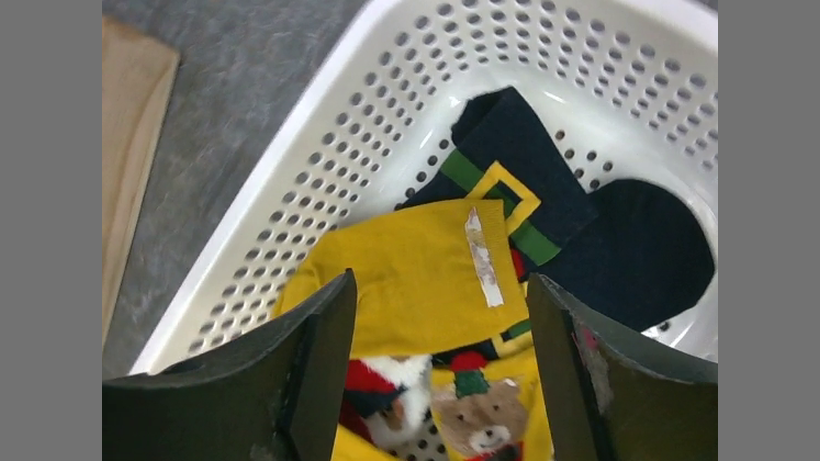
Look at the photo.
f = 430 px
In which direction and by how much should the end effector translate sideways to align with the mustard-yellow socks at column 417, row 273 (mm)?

left by 15 mm

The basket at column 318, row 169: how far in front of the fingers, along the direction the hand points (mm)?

81 mm

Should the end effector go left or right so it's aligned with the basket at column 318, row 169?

left

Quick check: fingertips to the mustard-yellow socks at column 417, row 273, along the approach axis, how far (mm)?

55 mm

